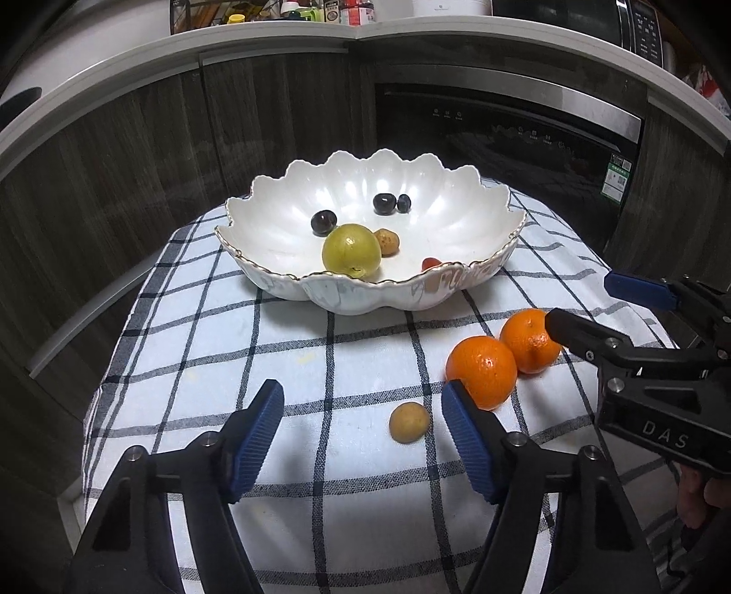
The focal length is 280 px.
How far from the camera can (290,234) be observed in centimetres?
29.9

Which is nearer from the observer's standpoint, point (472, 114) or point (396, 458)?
point (396, 458)

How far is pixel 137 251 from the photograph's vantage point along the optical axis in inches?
15.12

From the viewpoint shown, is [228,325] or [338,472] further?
[228,325]

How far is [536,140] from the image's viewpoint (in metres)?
0.379

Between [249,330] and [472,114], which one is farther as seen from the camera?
[472,114]

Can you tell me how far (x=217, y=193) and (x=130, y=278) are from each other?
0.787 ft

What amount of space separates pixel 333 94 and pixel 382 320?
0.598 m

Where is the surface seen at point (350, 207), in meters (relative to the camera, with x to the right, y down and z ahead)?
(-0.016, -0.131, 0.341)

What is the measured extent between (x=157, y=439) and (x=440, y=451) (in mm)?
187

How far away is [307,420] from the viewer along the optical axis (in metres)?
0.161

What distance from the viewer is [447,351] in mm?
194

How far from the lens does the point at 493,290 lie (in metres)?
0.237

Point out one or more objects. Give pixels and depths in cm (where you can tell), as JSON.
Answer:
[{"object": "checked cloth", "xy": [319, 357], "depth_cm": 19.6}, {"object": "built-in appliance", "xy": [502, 133], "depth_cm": 41.8}, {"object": "small tan fruit", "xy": [387, 241], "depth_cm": 25.3}, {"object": "red tomato", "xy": [431, 262]}, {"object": "green round fruit", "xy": [350, 254], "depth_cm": 21.2}, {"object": "white scalloped bowl", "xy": [365, 297], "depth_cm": 16.3}]

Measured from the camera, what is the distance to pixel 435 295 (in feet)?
0.568

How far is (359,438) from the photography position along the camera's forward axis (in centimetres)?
15.1

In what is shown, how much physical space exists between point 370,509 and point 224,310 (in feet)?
0.652

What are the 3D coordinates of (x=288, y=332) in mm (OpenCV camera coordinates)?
(-58, 17, 212)
